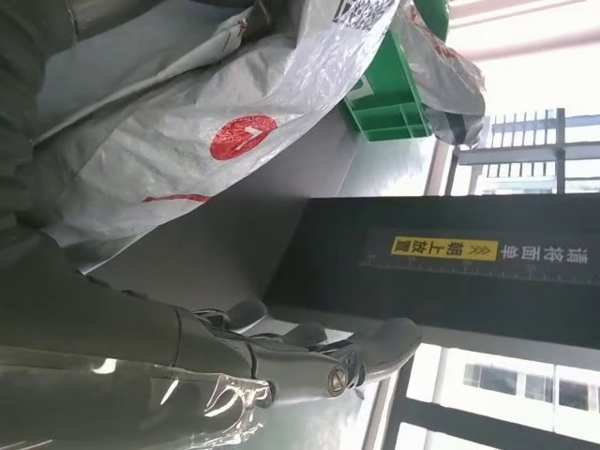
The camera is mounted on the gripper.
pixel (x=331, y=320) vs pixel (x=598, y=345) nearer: Pixel (x=598, y=345)
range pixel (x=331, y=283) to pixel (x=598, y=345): 206 millimetres
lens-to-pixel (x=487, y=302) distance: 307 millimetres
